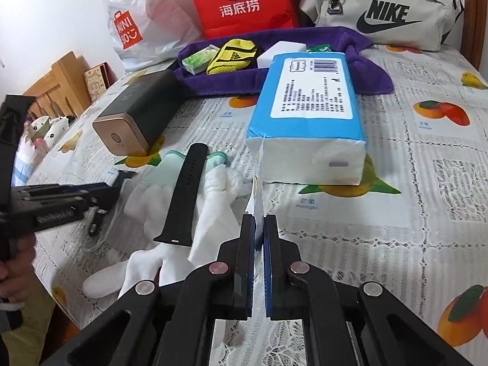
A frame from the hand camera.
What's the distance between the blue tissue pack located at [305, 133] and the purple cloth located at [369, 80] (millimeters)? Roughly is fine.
175
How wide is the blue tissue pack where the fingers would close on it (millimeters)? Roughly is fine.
85
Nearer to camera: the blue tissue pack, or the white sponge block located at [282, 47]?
blue tissue pack
